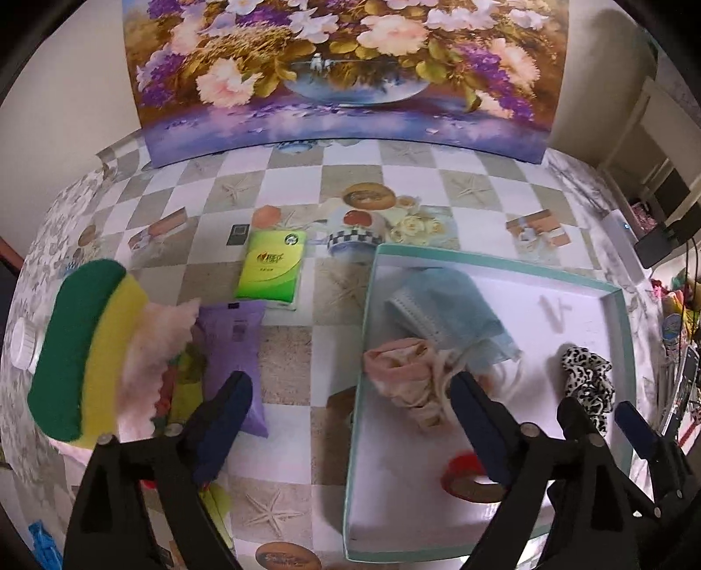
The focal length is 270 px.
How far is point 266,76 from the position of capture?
8.79 inches

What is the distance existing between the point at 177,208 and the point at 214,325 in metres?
0.193

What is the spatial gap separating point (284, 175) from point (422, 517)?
0.352 meters

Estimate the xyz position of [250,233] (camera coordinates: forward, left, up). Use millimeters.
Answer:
(243, 95, 66)

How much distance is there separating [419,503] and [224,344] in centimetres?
18.3

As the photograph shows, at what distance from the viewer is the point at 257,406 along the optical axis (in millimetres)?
173

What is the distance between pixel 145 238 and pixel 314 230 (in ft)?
0.700

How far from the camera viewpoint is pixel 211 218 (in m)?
0.253

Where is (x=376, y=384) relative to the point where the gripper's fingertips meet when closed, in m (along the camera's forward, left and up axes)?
(0.023, -0.016, -0.015)

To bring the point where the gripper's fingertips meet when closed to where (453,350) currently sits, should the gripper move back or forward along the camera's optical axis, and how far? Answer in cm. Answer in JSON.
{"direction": "forward", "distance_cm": 3.0}

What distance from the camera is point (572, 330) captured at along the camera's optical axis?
0.200 metres

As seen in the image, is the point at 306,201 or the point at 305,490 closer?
the point at 305,490

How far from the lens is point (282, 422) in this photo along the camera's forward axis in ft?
0.592

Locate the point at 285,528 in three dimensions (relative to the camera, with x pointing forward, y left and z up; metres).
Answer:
(0.147, 0.048, -0.173)

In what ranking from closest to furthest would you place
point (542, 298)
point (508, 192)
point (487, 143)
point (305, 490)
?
point (305, 490) → point (542, 298) → point (508, 192) → point (487, 143)

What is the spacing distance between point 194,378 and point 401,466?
16.1 centimetres

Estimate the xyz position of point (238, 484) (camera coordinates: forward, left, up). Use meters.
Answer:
(0.160, 0.086, -0.142)

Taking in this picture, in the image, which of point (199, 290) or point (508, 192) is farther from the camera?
point (508, 192)

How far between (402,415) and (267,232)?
0.590 ft

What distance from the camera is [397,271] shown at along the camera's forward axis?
0.702ft

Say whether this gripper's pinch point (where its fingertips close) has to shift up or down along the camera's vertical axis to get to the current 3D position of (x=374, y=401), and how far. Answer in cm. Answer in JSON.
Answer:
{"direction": "down", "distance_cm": 3.7}

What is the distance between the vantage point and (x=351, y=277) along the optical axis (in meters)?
0.224

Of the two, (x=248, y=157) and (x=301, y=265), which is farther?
(x=248, y=157)

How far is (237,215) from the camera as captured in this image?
0.252 m

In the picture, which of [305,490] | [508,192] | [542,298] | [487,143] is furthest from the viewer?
[487,143]

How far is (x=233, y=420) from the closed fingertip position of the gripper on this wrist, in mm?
63

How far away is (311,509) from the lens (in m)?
0.154
